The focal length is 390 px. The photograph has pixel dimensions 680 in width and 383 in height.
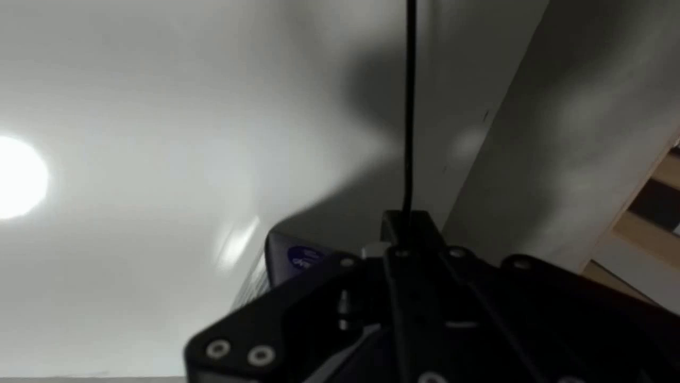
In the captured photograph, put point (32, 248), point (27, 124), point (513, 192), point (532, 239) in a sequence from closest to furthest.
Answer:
point (27, 124) → point (32, 248) → point (513, 192) → point (532, 239)

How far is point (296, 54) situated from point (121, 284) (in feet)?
0.47

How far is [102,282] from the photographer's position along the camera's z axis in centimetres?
19.7

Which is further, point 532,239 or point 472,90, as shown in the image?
point 532,239

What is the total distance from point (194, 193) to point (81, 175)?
48mm

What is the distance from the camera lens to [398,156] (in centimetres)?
21.0

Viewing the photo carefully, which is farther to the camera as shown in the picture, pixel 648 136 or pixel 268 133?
pixel 648 136

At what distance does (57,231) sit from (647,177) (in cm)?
35.8

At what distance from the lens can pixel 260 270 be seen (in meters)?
0.21

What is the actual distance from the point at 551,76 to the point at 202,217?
201 millimetres

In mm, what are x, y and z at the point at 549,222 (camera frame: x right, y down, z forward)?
(142, 19, 266)

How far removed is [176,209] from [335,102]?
9.3cm

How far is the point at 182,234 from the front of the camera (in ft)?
0.65

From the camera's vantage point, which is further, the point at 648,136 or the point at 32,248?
the point at 648,136

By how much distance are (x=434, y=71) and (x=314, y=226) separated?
0.336ft

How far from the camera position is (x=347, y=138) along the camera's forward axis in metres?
0.20

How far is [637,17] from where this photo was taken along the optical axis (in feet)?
0.70

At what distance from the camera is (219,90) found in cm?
17.2

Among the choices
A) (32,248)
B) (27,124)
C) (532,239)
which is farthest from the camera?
(532,239)

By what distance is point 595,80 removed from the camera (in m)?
0.23

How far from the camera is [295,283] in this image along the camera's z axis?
0.11 m

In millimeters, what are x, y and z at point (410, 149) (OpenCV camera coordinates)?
(37, -24, 206)

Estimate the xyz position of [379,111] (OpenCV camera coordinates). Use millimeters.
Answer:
(19, -41, 196)
